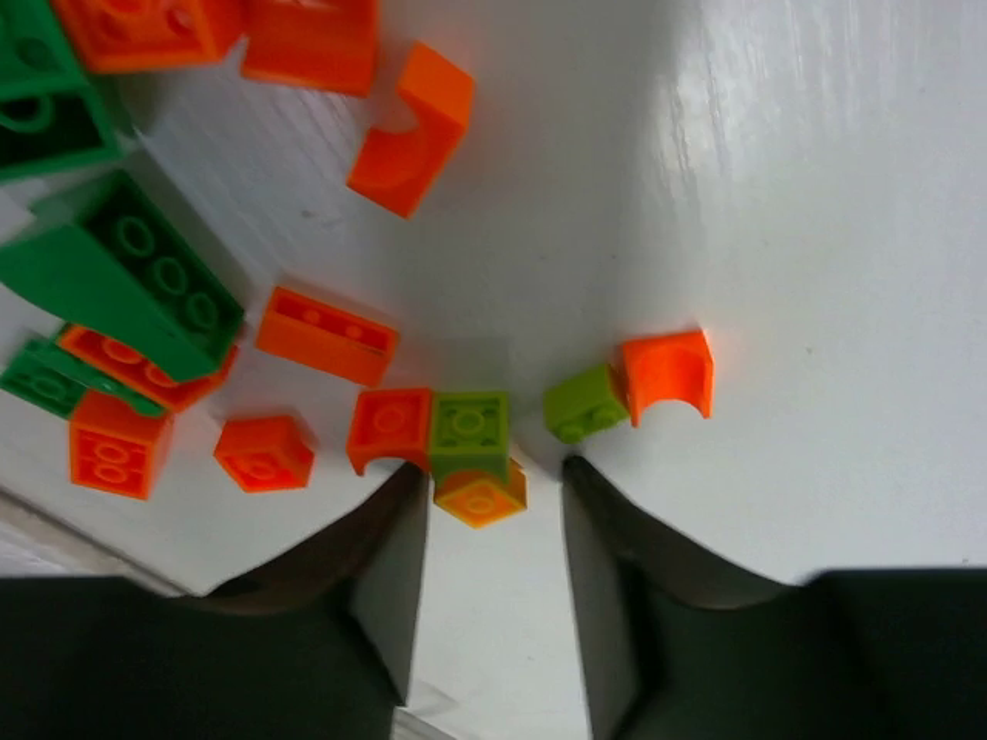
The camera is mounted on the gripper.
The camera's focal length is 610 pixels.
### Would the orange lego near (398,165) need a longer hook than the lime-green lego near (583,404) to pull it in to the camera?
no

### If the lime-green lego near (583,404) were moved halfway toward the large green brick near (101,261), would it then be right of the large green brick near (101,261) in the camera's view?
yes

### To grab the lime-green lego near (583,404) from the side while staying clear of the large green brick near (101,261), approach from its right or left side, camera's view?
right

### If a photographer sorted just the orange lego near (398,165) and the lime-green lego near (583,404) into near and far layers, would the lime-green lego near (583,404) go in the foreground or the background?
the background

